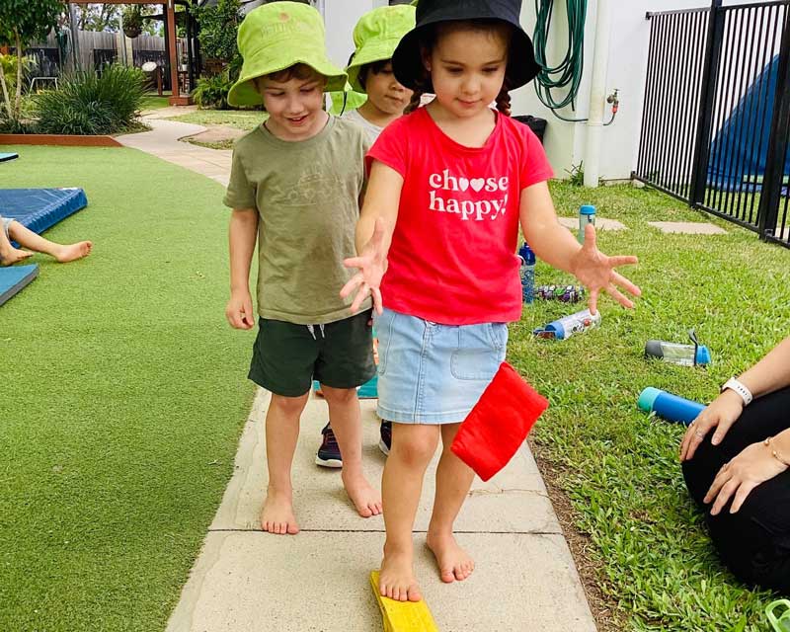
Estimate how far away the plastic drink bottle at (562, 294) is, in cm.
448.0
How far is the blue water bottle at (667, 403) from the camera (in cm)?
298.8
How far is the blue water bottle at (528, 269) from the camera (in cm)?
432.8
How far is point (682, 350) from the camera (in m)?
3.54
